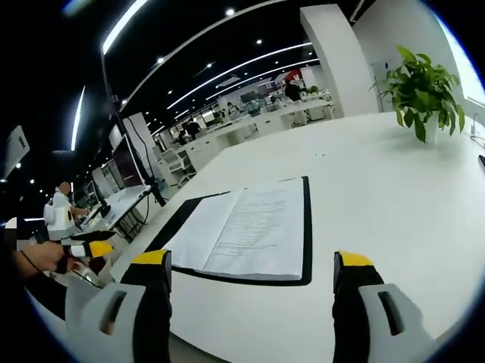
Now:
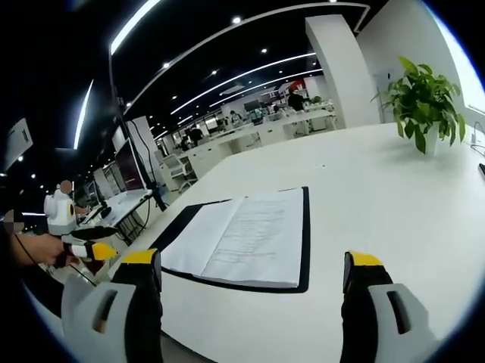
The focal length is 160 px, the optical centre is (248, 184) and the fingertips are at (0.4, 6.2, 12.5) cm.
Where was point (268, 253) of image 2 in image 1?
[270, 245]
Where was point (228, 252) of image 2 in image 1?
[229, 246]
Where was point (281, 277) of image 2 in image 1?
[283, 269]
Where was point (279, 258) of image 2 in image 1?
[281, 250]
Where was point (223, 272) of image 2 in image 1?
[225, 266]
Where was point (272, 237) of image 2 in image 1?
[273, 228]
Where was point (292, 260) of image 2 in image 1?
[295, 252]
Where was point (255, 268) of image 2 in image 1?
[257, 261]
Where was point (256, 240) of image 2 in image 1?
[257, 232]
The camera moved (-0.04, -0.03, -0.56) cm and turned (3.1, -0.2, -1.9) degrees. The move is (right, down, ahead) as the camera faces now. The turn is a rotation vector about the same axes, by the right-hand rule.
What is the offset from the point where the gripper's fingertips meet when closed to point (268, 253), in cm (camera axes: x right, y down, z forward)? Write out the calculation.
In image 1: (270, 245)
Lens distortion: small
With the camera's turn undone = (270, 245) rotated by (-3.1, 0.2, 1.9) degrees = (269, 256)
Shift in y = 256 - 253 = 3 px, too small to triangulate
Depth by eye ≈ 27.5 cm
Right of the camera ≈ 3.7 cm
Down from the camera ≈ 12.7 cm
Offset = (right, down, depth) - fingertips = (3.7, 12.7, 27.5) - (0.4, 6.2, 12.5) = (3.3, 6.5, 15.0) cm
Would closing now pinch that exact spot? no
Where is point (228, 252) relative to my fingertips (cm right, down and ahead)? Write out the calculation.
In image 1: (229, 246)
Lens distortion: small
With the camera's turn undone = (229, 246) rotated by (-3.1, 0.2, 1.9) degrees = (227, 255)
Shift in y = 255 - 252 = 3 px, too small to triangulate
Depth by eye ≈ 31.2 cm
Right of the camera ≈ -4.2 cm
Down from the camera ≈ 14.3 cm
Offset = (right, down, depth) - fingertips = (-4.2, 14.3, 31.2) - (0.4, 6.2, 12.5) = (-4.6, 8.1, 18.7) cm
Would closing now pinch that exact spot? no
